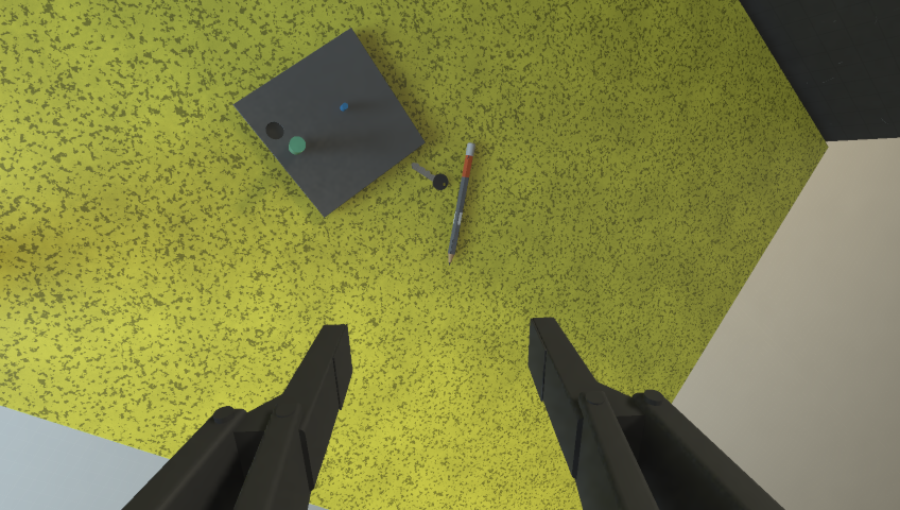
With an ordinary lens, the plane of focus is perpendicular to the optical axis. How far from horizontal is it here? 24 degrees
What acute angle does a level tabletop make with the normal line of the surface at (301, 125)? 90 degrees
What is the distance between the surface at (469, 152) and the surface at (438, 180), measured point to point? 4.7 cm
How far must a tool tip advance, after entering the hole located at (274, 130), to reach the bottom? 0.7 cm
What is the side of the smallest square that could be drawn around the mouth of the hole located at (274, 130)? 1.6 cm
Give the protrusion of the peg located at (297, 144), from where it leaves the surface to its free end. 5.6 cm
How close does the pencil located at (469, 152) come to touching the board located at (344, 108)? 5.2 cm
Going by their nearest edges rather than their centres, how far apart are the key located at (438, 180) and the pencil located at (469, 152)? 1.4 cm
